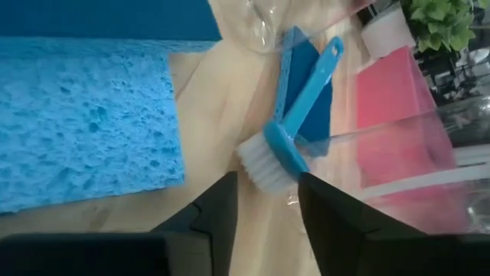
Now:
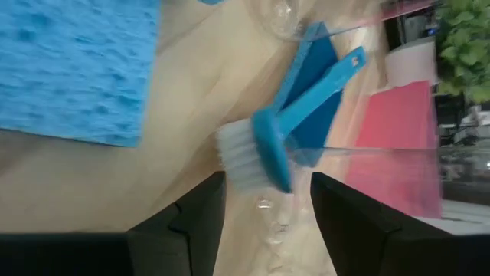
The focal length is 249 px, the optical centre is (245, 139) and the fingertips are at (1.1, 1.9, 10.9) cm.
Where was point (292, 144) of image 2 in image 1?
[301, 141]
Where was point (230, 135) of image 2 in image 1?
[249, 151]
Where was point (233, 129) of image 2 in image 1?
[250, 145]
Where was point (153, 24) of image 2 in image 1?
[169, 84]
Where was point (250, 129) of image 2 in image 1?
[264, 141]
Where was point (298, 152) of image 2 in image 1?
[309, 146]
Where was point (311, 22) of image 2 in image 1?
[286, 29]
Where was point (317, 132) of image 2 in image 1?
[320, 123]
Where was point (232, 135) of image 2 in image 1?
[250, 151]
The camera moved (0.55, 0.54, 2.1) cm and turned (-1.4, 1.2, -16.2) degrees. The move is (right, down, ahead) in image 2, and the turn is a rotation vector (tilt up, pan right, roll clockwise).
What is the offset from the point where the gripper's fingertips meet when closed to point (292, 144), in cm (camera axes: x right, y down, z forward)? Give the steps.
In image 1: (301, 141)
Lens distortion: small
With the camera's turn undone = (301, 141) rotated by (1.4, -1.2, 16.2) degrees = (294, 150)
Shift in y = 150 − 144 = 6 px, too small to triangulate
Depth by eye ≈ 18.5 cm
Right of the camera = (x − centre x) × depth / focal length = (292 − 245) × 18.5 / 249 = 3.5 cm
Down from the camera = (y − centre y) × depth / focal length = (144 − 139) × 18.5 / 249 = 0.4 cm
From the fingertips = (right, down, depth) − fingertips = (3.5, 0.4, 18.5) − (1.1, 1.9, 10.9) = (2.4, -1.5, 7.6) cm
Between the fingers? no
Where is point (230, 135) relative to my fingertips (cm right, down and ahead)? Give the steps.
In image 1: (249, 151)
Lens distortion: small
With the camera's turn undone = (249, 151) rotated by (1.4, -1.2, 16.2) degrees = (241, 145)
Shift in x = 241 − 230 = 11 px
Pixels from centre = 241 − 245 = -4 px
Depth = (focal length × move right − pixels from centre × move ahead) / shift = (249 × 0.55 − (-4) × 2.1) / 11 = (136.95 − (-8.4)) / 11 = 145.35 / 11 = 13.2 cm
Right of the camera = (x − centre x) × depth / focal length = (230 − 245) × 13.2 / 249 = -0.8 cm
Down from the camera = (y − centre y) × depth / focal length = (135 − 139) × 13.2 / 249 = -0.2 cm
From the fingertips = (right, down, depth) − fingertips = (-0.8, -0.2, 13.2) − (1.1, 1.9, 10.9) = (-1.9, -2.1, 2.3) cm
Between the fingers? no
